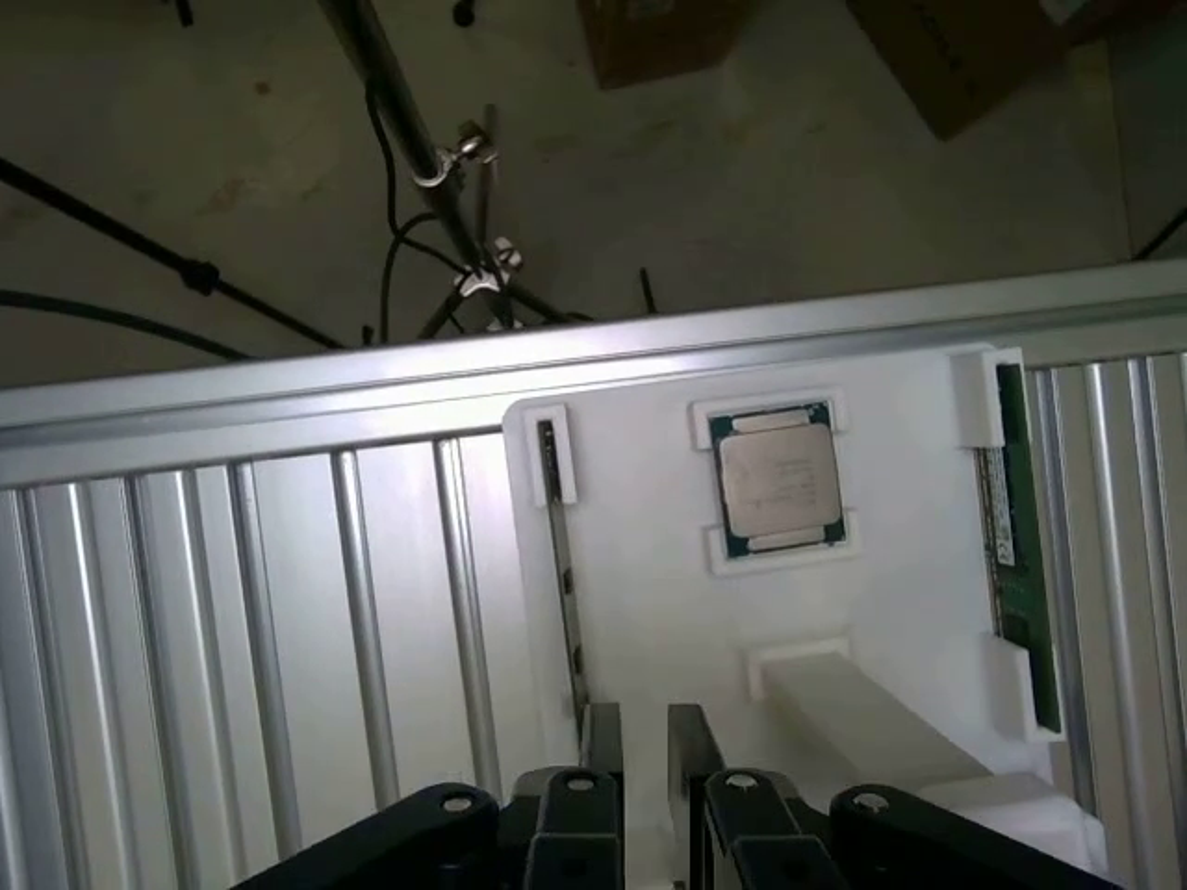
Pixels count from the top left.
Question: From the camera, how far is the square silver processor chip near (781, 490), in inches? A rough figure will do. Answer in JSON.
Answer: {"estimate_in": 11}

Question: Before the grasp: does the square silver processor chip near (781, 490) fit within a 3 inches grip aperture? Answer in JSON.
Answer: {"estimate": true}

